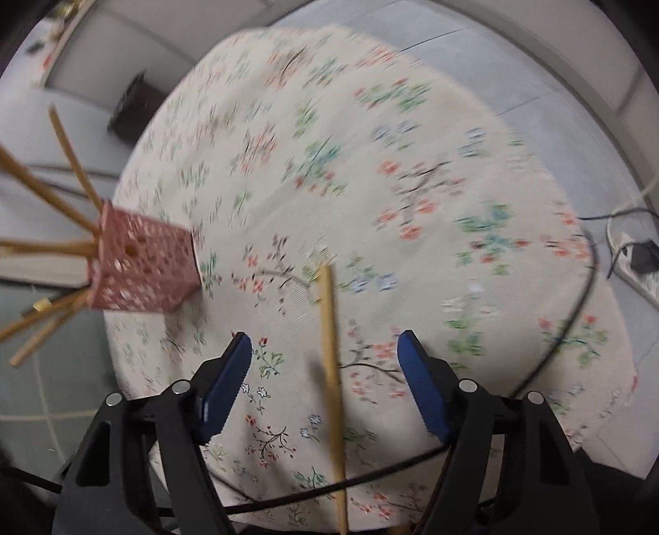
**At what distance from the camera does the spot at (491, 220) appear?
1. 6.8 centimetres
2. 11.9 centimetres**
2.

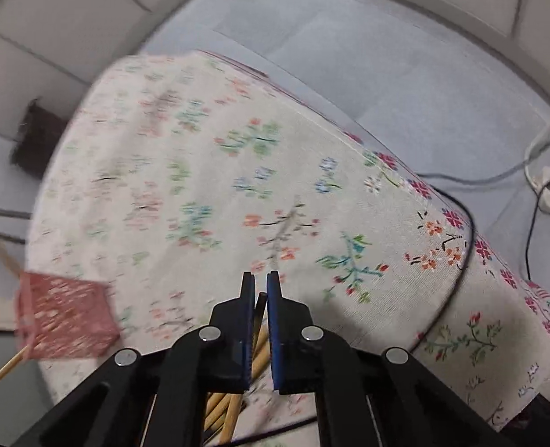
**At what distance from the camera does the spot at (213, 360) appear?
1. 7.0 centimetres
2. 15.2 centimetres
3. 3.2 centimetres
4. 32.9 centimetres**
1.

